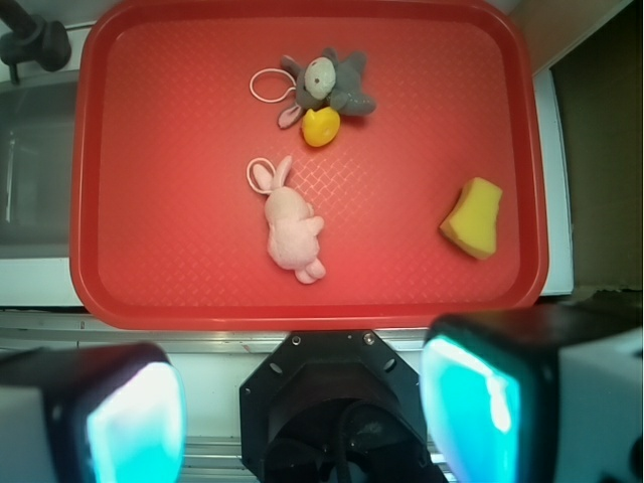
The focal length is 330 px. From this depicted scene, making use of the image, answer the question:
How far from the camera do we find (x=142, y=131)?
0.936 ft

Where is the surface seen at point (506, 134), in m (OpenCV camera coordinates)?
(0.182, -0.102, 0.291)

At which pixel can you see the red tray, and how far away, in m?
[161, 201], 0.282 m

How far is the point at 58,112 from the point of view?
0.990ft

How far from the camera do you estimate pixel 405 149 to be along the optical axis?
28.8 cm

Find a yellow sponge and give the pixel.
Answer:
[474, 217]

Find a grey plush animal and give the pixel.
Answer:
(332,82)

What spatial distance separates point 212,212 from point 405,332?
193mm

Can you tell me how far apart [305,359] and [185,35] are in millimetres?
306

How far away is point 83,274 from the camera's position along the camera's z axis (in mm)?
271

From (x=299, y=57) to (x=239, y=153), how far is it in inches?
4.02

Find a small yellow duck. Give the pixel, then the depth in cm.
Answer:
(319, 127), 26.4 cm

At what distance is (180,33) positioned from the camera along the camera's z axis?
0.955ft

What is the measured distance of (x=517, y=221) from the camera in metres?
0.288

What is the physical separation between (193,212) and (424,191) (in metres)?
0.199

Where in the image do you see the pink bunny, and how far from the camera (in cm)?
(289,223), 25.3 cm

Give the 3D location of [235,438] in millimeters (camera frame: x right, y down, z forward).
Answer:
(-61, 168, 284)

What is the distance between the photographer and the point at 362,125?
288 mm

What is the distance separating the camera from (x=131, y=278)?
28.0 centimetres
